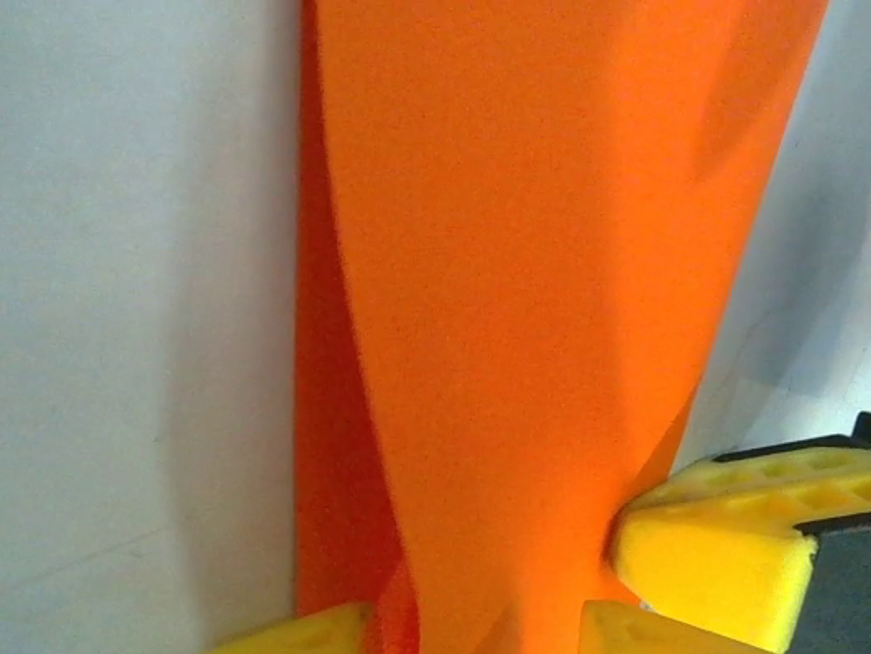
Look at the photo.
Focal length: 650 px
<question>What three-part shift, in the hand's frame, reaches the orange sheet located at (543, 176)? (in centimeters) Answer in JSON. Use signs: + is left and up and forward.</question>
<answer>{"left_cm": -0.8, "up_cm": 6.0, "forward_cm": 2.3}</answer>
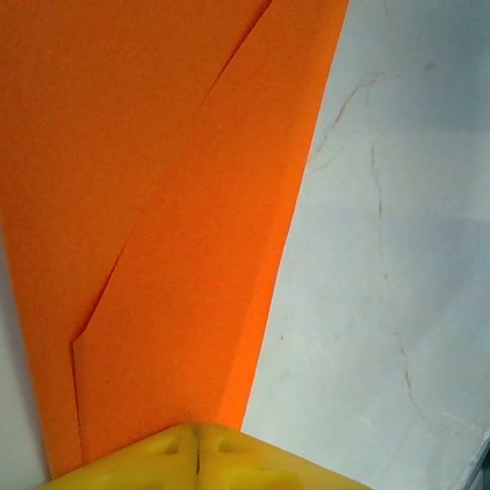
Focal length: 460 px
<question>What three-part shift, in the hand's frame, reaches the bright orange paper sheet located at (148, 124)? (in centimeters) Answer in JSON. Count left and up and forward as positive.</question>
<answer>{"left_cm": 0.8, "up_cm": 6.3, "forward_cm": 0.5}</answer>
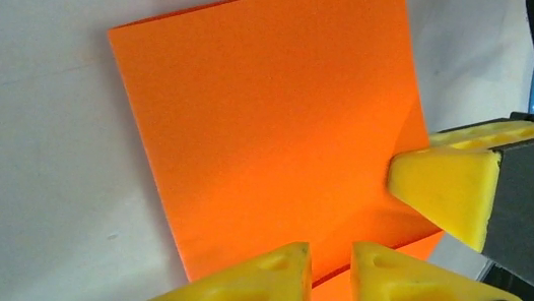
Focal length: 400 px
<question>What three-part shift, in the hand's frame, reaches the bright orange paper sheet located at (275, 103)? (in centimeters) Answer in JSON. Positive means left and up and forward.</question>
<answer>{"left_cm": 1.6, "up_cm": 2.3, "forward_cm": 3.9}</answer>
